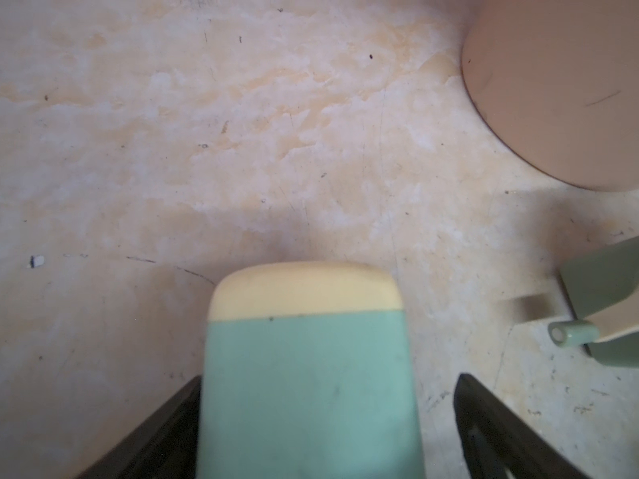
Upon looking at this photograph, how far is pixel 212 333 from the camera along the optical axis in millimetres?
77

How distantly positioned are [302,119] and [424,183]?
0.094m

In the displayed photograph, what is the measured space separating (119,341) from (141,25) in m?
0.209

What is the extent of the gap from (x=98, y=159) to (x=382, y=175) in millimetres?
173

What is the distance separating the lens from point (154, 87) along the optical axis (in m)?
0.186

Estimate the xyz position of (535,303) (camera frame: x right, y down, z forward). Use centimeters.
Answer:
(13.1, 3.6, 15.8)

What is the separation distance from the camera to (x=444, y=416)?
134 millimetres

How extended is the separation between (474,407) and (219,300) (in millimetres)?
81

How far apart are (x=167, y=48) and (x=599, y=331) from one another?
1.018 ft

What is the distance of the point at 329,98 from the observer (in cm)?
19.7

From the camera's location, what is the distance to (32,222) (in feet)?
0.487

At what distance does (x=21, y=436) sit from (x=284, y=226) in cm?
14.0

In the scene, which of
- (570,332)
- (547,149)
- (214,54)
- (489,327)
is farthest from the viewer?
(214,54)

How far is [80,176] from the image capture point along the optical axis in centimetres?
16.0

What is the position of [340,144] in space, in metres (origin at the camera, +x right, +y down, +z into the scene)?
(0.015, -0.061, 0.184)

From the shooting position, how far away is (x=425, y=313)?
151mm

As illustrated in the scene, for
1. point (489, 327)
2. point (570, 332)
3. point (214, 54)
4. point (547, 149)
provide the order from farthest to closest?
point (214, 54) → point (547, 149) → point (489, 327) → point (570, 332)

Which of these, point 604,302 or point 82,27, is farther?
point 82,27

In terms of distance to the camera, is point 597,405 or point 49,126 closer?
point 597,405

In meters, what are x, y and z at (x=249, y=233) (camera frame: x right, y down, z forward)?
(-0.040, -0.003, 0.157)

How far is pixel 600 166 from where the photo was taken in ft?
0.556

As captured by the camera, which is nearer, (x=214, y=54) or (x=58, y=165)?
(x=58, y=165)

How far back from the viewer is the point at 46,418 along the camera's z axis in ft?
0.398
